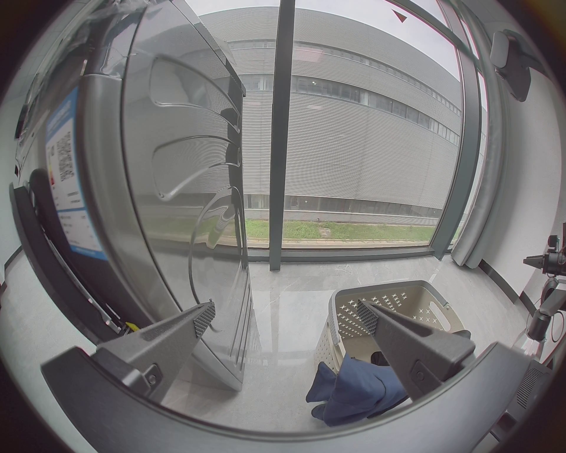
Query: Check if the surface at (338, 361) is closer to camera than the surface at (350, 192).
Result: Yes
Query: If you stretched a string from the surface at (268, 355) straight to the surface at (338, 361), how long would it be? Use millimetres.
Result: Roughly 374 mm
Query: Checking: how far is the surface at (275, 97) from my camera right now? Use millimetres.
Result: Roughly 510 mm
